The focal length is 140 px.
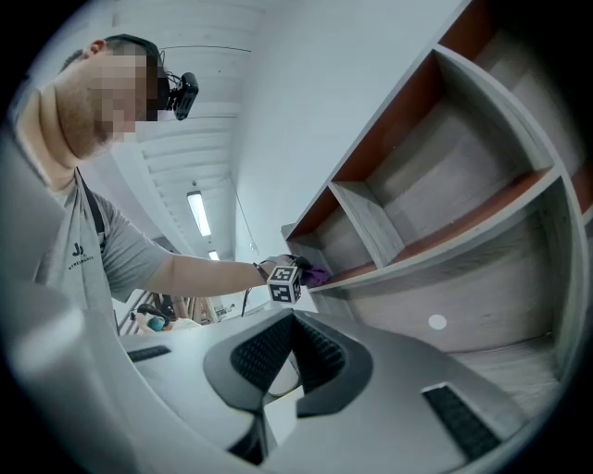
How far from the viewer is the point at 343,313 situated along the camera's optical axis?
1.561 feet

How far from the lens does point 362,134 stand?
0.631 ft

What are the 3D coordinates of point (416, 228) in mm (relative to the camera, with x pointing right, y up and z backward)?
(273, 19, -263)

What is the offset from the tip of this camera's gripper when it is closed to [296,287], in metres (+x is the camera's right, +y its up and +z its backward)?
(0.007, -0.075, -0.231)

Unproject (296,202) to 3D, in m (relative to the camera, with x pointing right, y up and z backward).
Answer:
(-0.001, 0.168, -0.678)

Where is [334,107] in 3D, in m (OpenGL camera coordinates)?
(0.125, 0.426, -0.357)

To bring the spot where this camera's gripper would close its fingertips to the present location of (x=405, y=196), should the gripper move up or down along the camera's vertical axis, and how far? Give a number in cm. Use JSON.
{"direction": "up", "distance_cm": 14.5}

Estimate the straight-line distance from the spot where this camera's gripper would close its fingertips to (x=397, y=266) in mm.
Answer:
197

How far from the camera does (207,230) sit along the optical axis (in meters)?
2.299

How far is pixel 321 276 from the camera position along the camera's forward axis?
0.460m

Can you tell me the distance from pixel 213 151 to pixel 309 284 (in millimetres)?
1943

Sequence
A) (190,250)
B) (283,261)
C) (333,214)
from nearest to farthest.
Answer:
(283,261)
(333,214)
(190,250)

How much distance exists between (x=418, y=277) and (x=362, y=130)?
348 mm

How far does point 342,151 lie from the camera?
39.7 centimetres

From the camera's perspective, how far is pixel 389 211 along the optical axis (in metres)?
0.310

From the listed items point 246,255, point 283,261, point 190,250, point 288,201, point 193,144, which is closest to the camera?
point 283,261

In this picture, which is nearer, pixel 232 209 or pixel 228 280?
pixel 228 280

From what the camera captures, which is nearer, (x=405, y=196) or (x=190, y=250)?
(x=405, y=196)

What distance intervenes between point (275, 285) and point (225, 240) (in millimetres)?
3819

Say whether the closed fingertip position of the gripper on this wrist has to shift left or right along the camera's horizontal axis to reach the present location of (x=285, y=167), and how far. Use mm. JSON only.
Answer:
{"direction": "left", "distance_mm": 52}

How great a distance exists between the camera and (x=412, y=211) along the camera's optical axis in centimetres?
26.2

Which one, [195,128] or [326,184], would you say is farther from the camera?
[195,128]

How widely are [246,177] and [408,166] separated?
4.401 feet

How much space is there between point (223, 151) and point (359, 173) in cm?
191.8

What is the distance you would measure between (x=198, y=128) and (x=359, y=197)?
6.025ft

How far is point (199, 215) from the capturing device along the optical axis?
1.867 metres

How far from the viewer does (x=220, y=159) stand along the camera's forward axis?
162.7cm
